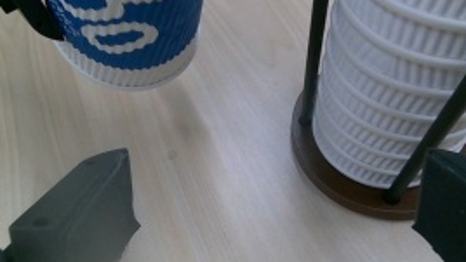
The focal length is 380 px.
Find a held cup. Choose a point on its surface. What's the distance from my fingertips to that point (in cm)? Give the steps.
Where the fingertips would meet: at (270, 167), depth: about 11.2 cm
Held cup: at (129, 11), depth: about 13.4 cm
Forward = object depth - fingertip depth = 13.4 - 11.2 = 2.2 cm
Right of the fingertips: about -4.8 cm
Down from the fingertips: about -5.4 cm
Distance = sqrt(forward^2 + right^2 + down^2) = sqrt(2.2^2 + (-4.8)^2 + (-5.4)^2) = 7.6 cm
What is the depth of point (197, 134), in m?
0.24
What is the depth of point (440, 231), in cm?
8.9
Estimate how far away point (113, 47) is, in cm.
15.3
